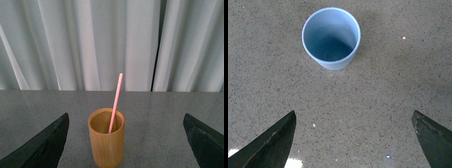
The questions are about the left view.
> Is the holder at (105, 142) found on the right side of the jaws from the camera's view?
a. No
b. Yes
a.
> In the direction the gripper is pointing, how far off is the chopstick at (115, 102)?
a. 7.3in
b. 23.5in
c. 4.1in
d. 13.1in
a.
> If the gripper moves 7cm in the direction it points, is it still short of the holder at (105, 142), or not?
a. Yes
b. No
a.
